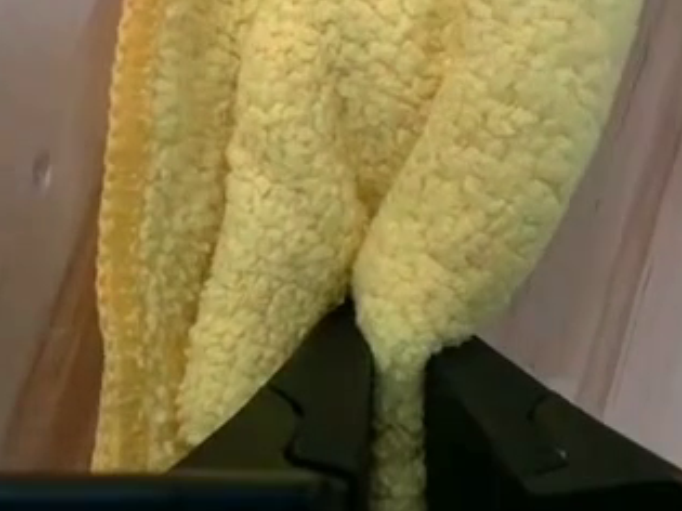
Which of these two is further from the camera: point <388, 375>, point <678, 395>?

Point <678, 395>

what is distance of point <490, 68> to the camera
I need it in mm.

94 millimeters

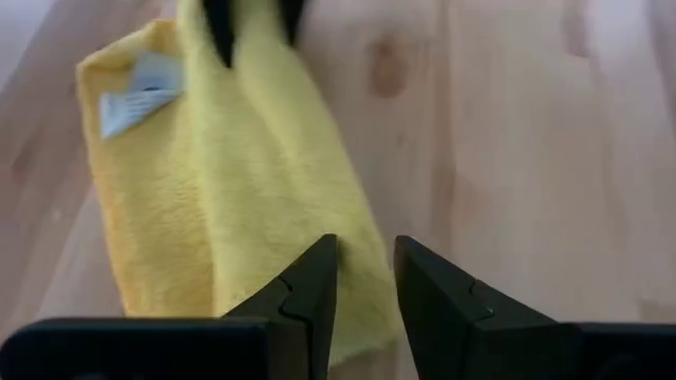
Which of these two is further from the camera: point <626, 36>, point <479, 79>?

Point <626, 36>

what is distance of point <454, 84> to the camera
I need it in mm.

160 millimeters

